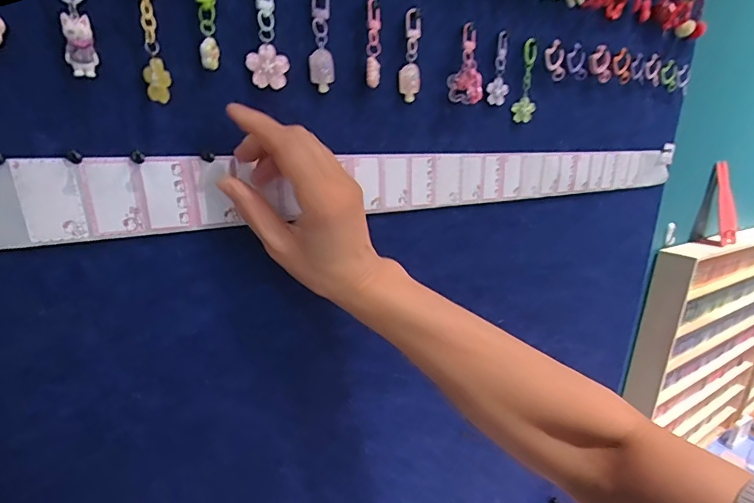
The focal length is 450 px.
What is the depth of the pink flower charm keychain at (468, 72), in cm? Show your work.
Edge pixels: (467, 22), (471, 105)
Actual span ≈ 7.5 cm
Apparent span = √((471 - 467)² + (105 - 22)²) = 83 px
Depth = focal length × actual span / apparent span = 450 × 7.5 / 83 = 40.7 cm
